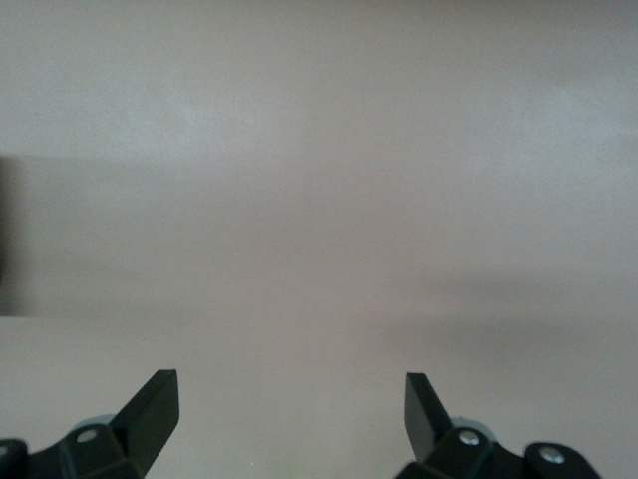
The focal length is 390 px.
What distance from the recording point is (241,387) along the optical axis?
620 mm

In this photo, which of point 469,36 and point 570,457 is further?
point 469,36

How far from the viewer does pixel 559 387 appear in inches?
23.51

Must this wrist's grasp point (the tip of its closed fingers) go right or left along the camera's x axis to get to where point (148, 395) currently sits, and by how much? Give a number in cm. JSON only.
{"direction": "left", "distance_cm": 4.6}

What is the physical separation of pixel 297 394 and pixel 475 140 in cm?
47.3

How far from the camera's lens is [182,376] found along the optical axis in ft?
2.04

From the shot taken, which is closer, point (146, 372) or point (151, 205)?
point (151, 205)

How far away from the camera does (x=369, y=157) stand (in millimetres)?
558

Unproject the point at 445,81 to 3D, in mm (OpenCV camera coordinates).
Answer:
(173, -224, 538)

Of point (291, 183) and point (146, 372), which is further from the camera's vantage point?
point (146, 372)

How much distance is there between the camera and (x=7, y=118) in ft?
1.87

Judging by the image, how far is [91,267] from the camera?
1.971 feet

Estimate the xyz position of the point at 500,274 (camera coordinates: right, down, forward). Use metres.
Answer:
(0.269, 0.051, 0.575)

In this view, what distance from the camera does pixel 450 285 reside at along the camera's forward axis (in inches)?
22.86

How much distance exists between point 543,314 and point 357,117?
0.41m

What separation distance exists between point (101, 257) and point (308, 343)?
1.149ft

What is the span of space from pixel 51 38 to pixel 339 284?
55.1 centimetres

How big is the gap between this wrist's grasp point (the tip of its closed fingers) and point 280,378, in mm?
482

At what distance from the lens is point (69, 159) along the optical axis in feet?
1.89

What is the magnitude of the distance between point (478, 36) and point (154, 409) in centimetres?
59.0

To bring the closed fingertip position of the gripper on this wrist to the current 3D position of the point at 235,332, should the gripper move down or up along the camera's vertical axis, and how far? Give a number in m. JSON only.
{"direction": "down", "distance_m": 0.084}

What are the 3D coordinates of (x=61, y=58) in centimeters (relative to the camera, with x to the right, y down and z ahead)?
(-37.8, -26.5, 55.5)

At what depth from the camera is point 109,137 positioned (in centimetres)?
56.9

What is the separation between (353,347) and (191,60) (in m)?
0.49

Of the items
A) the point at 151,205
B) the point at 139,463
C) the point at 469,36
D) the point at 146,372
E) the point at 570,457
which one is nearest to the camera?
the point at 570,457

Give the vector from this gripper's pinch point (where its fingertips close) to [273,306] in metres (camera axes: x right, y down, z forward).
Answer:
(-0.063, 0.042, 0.433)

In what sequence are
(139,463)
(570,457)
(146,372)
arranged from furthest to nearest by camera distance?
(146,372) → (139,463) → (570,457)
